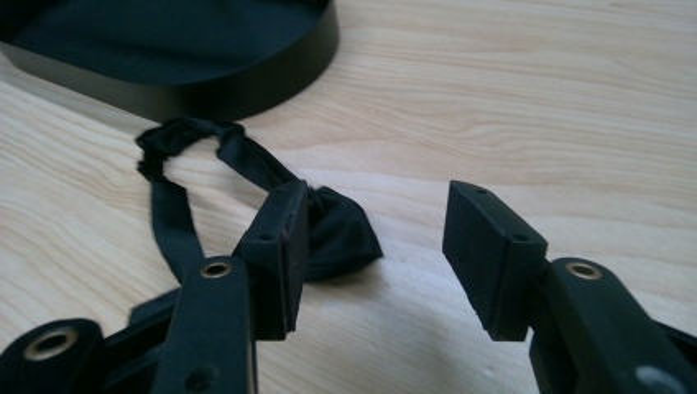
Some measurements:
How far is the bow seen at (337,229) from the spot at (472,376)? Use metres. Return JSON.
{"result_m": 0.066}
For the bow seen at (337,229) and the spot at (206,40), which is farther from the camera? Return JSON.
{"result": "spot at (206,40)"}
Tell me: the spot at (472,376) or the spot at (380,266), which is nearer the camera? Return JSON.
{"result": "spot at (472,376)"}
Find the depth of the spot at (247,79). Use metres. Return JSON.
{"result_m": 0.184}
